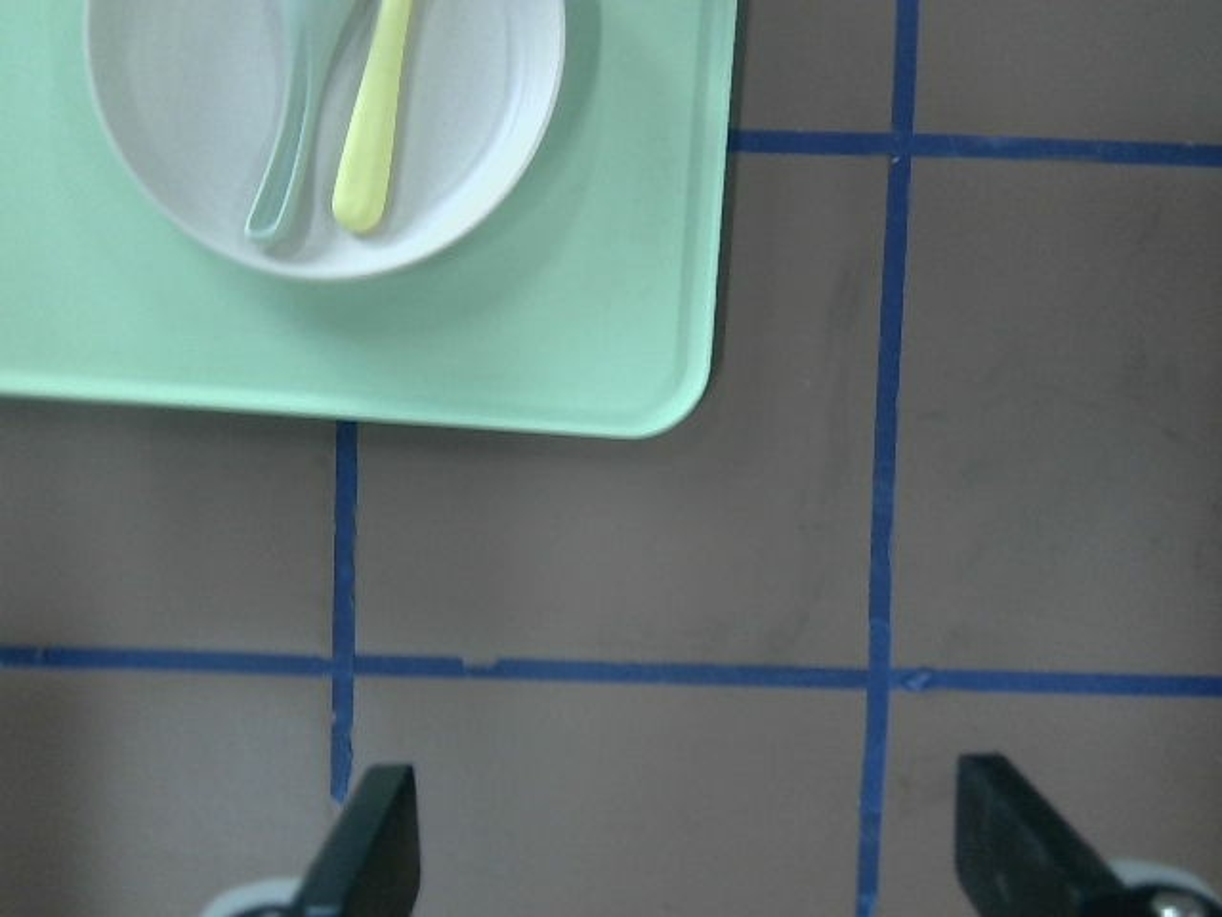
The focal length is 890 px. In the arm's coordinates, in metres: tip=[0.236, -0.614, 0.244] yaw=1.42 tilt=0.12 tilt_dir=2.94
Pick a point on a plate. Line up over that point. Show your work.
Plate: at (188, 75)
Going straight down, the gripper lands at: (644, 596)
Offset right in the image ≈ -0.194 m
Offset up in the image ≈ 0.234 m
Image right, in the arm's axes = (cos(yaw), sin(yaw)) = (cos(1.42), sin(1.42)) = (0.150, 0.989)
Image up, in the arm's axes = (-sin(yaw), cos(yaw)) = (-0.989, 0.150)
Move = offset right × image right + offset up × image up = -0.194 × (0.150, 0.989) + 0.234 × (-0.989, 0.150) = (-0.261, -0.157) m
New position = tip + move = (0.236, -0.614) + (-0.261, -0.157) = (-0.025, -0.771) m
Length of the move = √((-0.261)² + (-0.157)²) = 0.305 m
Lined up already (within 0.02 m)? 0.305 ≥ 0.02, so no
